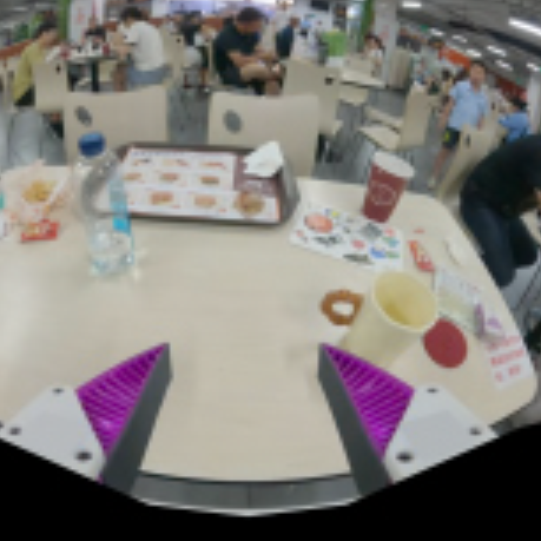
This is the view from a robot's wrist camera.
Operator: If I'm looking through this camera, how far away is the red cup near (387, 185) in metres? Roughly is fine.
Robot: Approximately 0.53 m.
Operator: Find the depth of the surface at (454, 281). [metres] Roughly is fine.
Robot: Approximately 0.51 m.
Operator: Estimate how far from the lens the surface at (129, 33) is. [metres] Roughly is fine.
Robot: Approximately 1.75 m.
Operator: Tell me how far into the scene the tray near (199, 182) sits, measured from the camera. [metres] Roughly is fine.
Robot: Approximately 0.60 m.
